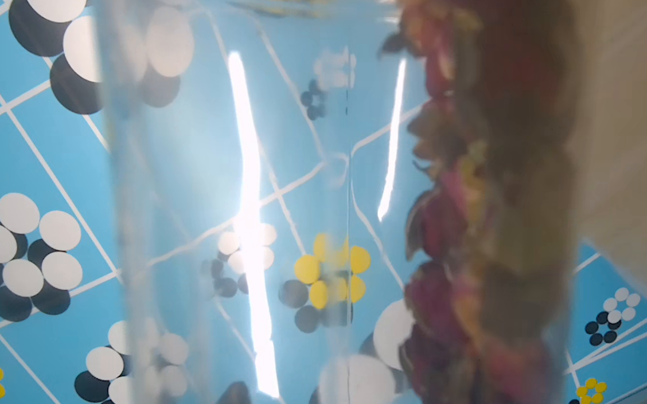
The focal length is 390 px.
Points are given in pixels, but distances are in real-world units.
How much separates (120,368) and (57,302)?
0.099 meters

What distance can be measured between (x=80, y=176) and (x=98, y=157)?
0.091 ft

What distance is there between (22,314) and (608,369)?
0.700 m

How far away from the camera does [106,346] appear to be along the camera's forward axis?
0.456 m

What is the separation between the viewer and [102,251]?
421 millimetres

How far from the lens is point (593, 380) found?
488 mm

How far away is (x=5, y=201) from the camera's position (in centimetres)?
40.4

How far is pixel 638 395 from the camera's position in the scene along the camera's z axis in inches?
18.75

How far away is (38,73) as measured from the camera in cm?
36.9

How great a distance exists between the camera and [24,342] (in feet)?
1.485

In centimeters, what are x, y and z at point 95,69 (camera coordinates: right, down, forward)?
(-21.5, -11.9, 36.8)

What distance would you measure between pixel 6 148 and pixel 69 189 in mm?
66

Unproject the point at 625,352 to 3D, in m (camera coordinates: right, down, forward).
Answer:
(0.382, 0.178, 0.479)

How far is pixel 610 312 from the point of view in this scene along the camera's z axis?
46.2 cm

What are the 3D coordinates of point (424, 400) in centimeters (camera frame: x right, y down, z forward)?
(9.6, 17.2, 36.2)

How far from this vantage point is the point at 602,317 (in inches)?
18.25
